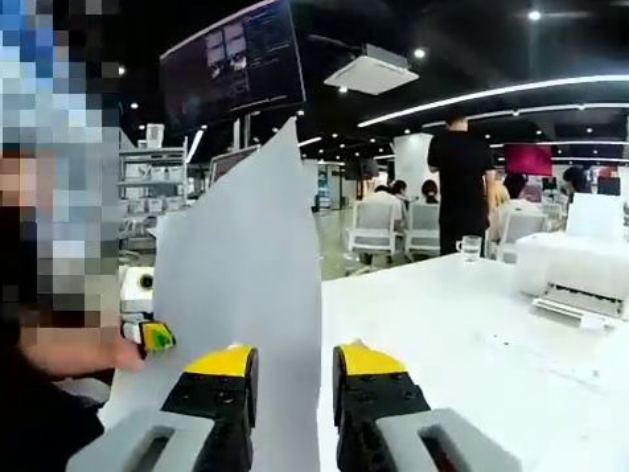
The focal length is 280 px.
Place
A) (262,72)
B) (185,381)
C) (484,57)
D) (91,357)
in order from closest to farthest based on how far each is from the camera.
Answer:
(185,381), (91,357), (262,72), (484,57)

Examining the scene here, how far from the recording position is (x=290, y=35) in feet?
2.05

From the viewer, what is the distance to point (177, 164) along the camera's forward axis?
14.435 ft

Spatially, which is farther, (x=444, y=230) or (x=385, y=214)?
(x=385, y=214)

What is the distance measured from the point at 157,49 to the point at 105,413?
3.78 metres

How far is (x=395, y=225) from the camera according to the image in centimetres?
282.7

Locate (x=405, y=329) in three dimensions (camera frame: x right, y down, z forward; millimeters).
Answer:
(174, 179, 491)

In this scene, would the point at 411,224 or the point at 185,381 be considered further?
the point at 411,224

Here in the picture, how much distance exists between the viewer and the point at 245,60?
70.0 centimetres

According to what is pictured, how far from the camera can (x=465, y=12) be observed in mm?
1819

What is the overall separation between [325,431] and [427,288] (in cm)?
53.3

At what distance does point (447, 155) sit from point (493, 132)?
4493 millimetres

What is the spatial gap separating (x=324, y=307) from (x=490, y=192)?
64.61 inches

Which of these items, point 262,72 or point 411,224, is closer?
point 262,72

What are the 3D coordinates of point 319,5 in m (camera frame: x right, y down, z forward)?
(0.095, -2.262, 2.058)

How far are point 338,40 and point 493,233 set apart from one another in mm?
2688

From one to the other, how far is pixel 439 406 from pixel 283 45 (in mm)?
862

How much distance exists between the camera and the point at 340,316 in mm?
563

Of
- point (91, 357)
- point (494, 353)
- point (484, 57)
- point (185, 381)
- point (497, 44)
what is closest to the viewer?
point (185, 381)

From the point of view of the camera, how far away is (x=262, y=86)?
0.72 meters

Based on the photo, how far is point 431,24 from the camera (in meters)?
2.17

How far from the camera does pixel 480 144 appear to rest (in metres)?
1.59

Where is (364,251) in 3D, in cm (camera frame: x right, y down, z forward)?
(51.4, 16.6, 285.8)
